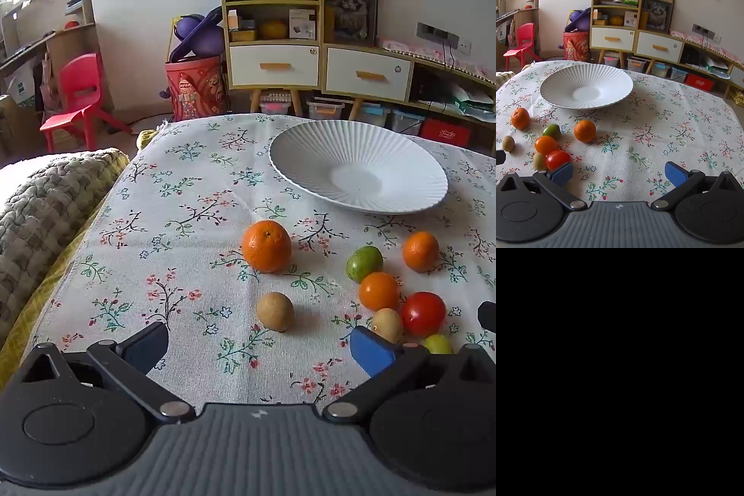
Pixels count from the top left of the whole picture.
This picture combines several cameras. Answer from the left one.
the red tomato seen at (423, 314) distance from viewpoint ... 168 mm
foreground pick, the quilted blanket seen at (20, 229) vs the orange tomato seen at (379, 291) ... the orange tomato
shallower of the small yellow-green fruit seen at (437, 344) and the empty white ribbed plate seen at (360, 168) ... the small yellow-green fruit
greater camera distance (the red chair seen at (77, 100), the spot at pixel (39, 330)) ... the red chair seen at (77, 100)
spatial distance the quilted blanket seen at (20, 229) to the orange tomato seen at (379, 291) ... 358 mm
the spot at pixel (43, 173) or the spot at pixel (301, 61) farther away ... the spot at pixel (301, 61)
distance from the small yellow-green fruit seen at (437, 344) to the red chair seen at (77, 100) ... 1576 mm
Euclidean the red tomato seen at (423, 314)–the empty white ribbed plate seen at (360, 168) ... 222 mm
